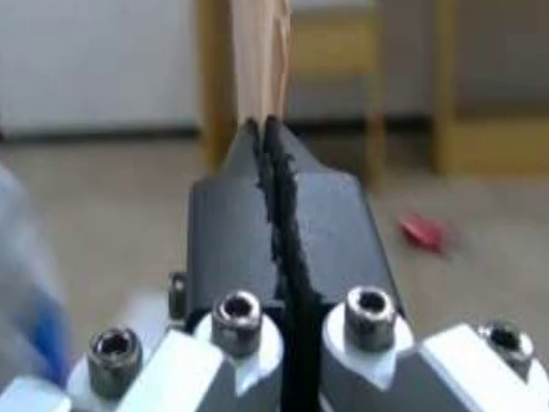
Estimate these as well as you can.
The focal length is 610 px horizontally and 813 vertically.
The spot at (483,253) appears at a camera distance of 1.3 m.
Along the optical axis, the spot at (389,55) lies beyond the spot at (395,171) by 0.3 m.
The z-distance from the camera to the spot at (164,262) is 1.4 m.
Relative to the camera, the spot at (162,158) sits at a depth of 2.2 m.
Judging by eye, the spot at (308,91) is 2.2 m from the camera.
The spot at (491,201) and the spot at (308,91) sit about 0.8 m from each other.
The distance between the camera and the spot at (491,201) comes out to 1.6 m.
